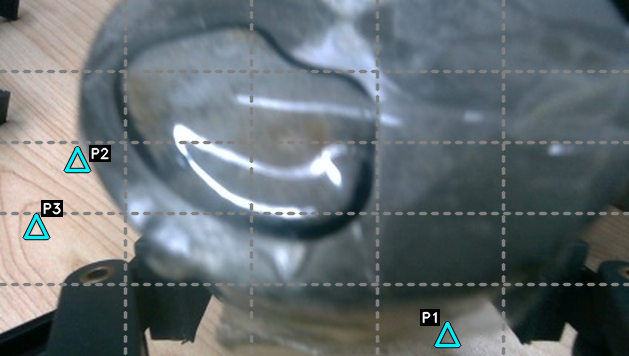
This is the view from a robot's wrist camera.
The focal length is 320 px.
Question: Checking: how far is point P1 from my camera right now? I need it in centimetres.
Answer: Its depth is about 8.4 cm.

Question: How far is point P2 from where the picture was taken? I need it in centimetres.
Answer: About 15.4 cm from the camera.

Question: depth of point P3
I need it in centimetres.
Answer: That's 13.9 cm.

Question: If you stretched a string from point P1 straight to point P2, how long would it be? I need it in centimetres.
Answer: They're about 17.2 cm apart.

